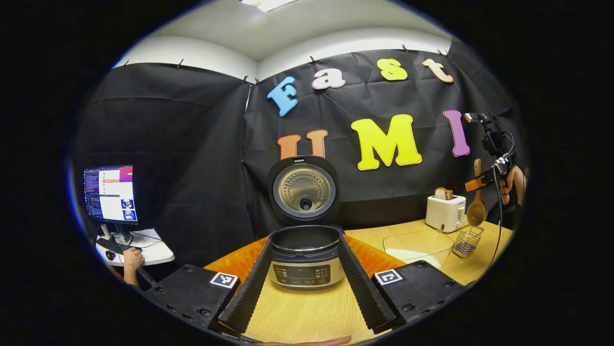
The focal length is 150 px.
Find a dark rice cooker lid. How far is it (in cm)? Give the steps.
Position in the image: (303, 186)
Edges: (269, 191), (338, 188)
Size in pixels = sqrt((338 - 269)**2 + (191 - 188)**2) = 69 px
True size ~ 21.4 cm
Distance = focal length * true size / size in pixels = 150 * 21.4 / 69 = 46.5 cm
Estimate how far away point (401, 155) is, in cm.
64.5
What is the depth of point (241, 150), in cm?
100.2
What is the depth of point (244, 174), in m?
0.99
